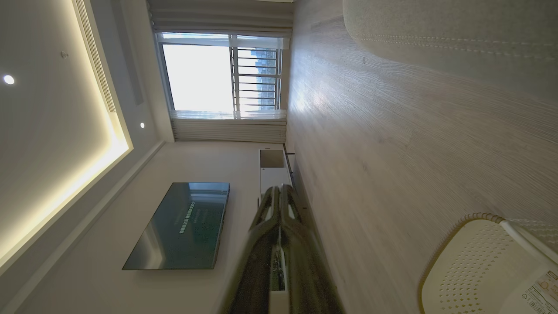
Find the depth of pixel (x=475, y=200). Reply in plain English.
0.49 m.
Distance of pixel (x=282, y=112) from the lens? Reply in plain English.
About 3.80 m.
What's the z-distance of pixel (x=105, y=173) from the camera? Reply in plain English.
Roughly 2.71 m.
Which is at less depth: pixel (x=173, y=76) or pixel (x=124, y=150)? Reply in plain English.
It's pixel (x=124, y=150).
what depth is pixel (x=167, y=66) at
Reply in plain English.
Approximately 3.47 m.
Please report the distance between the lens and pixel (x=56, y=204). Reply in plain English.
Roughly 2.28 m.
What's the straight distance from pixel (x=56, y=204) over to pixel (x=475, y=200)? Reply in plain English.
3.41 m or so.
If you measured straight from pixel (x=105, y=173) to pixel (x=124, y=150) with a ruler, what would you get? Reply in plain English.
About 0.47 m.
